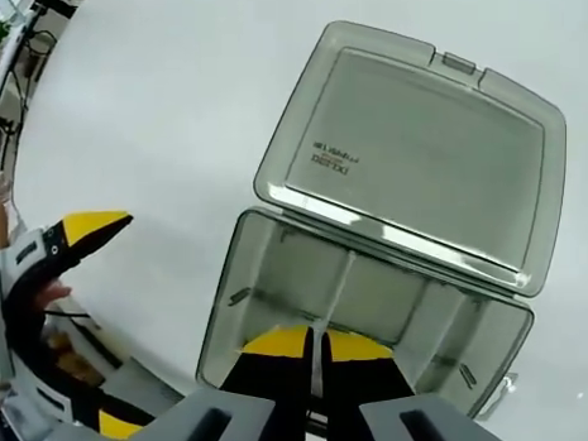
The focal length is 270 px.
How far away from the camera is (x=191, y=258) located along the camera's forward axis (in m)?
0.183

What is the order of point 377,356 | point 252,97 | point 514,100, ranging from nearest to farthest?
point 377,356 < point 514,100 < point 252,97

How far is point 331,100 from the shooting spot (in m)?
0.131

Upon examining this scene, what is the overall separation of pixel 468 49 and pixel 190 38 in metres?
0.231

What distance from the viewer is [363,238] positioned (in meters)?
0.116

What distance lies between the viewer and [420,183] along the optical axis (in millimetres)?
120

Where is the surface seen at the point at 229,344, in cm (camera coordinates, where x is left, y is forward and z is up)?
(4.3, 15.8, -8.1)

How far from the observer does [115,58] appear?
0.219 metres

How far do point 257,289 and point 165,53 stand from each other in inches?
8.89

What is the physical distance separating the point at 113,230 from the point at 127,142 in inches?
4.40

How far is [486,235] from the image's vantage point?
11.0 cm

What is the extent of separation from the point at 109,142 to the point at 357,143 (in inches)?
9.29

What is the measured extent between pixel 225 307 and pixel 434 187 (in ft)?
0.411

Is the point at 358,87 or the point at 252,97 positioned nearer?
the point at 358,87

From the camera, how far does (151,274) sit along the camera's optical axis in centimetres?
19.5

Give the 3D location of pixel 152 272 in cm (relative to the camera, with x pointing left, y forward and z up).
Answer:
(11.6, 19.5, -4.3)

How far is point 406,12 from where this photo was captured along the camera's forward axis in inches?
5.55

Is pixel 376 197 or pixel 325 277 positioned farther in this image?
pixel 325 277

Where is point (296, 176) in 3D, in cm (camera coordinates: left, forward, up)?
(-0.1, 13.3, 2.2)

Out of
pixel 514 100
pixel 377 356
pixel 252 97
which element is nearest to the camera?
pixel 377 356

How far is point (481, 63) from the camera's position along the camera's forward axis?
0.128 meters

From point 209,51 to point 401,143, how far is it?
17.2 cm

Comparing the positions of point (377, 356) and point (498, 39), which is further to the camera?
point (498, 39)
